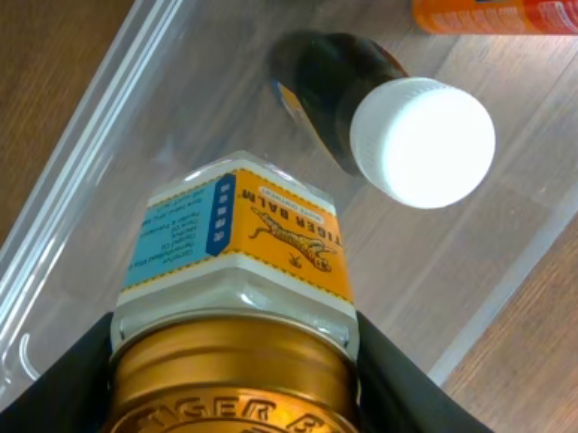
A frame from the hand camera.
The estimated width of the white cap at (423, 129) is 3.4 cm.
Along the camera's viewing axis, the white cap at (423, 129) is 11.0 cm out.
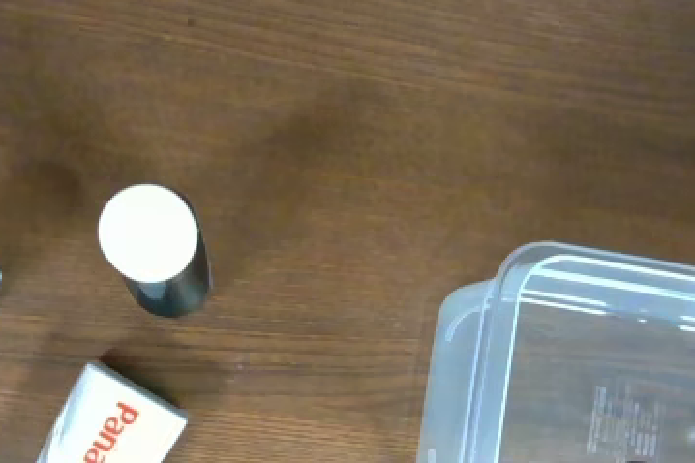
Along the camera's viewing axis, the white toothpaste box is 26.8 cm out.
